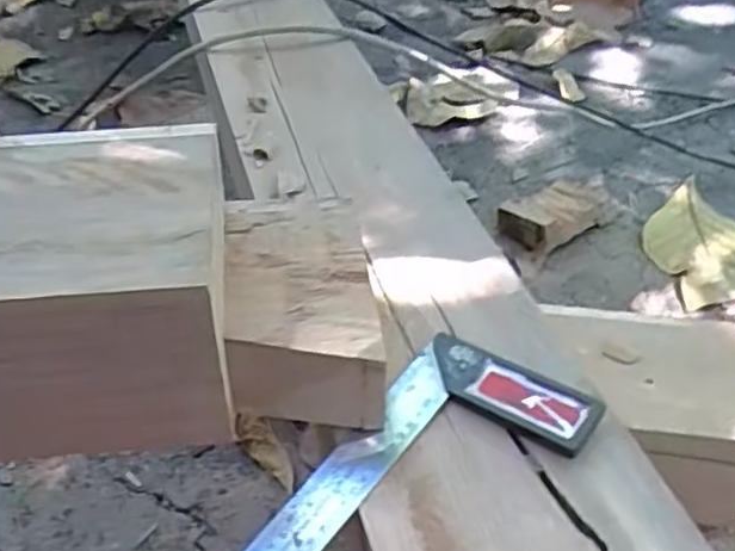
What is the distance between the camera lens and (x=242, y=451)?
0.865 m

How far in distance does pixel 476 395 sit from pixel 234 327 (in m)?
0.161

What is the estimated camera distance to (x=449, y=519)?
0.440m

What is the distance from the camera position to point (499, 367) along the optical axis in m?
0.508

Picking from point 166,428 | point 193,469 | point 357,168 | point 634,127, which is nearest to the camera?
point 166,428

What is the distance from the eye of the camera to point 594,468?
458 mm

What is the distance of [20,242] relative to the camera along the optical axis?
414 mm

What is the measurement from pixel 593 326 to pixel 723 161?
69.3cm

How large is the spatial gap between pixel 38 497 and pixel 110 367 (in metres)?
0.495

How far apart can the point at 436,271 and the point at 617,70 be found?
1.212 metres

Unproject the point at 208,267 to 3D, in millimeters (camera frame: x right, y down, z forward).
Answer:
(-84, -4, 398)

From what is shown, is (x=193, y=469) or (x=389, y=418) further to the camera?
(x=193, y=469)

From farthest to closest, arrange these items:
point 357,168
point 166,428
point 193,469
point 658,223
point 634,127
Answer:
point 634,127
point 658,223
point 193,469
point 357,168
point 166,428

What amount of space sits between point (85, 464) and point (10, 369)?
49.1 centimetres

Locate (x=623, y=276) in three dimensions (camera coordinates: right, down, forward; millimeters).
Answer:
(365, 2, 1142)

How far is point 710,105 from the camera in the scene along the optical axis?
59.61 inches

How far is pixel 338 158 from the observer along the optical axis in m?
0.718

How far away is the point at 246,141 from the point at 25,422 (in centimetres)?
40.4

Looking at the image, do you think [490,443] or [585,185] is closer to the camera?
[490,443]

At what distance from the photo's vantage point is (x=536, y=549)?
1.394 feet

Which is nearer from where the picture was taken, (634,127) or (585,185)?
(585,185)

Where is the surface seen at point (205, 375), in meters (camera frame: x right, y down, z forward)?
(-0.094, 0.058, 0.434)

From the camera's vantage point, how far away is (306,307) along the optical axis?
480mm
